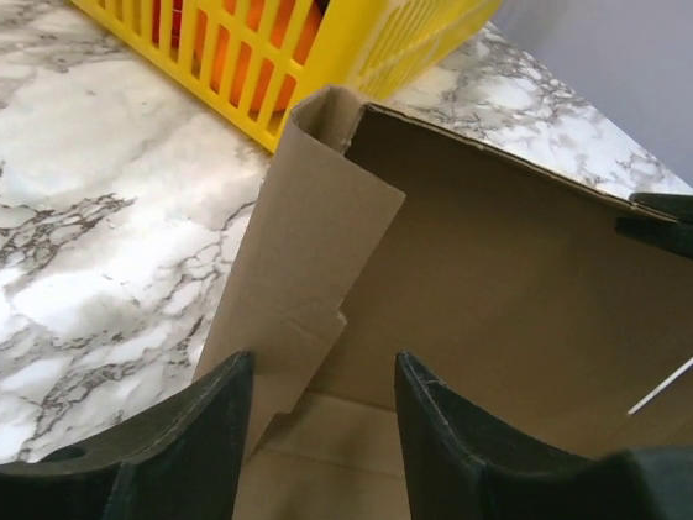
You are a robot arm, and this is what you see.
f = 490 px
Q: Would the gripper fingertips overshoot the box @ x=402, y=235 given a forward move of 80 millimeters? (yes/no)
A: yes
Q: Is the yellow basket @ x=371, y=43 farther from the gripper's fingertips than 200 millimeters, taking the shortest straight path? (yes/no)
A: no
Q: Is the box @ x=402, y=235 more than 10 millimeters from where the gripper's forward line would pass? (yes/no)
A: yes
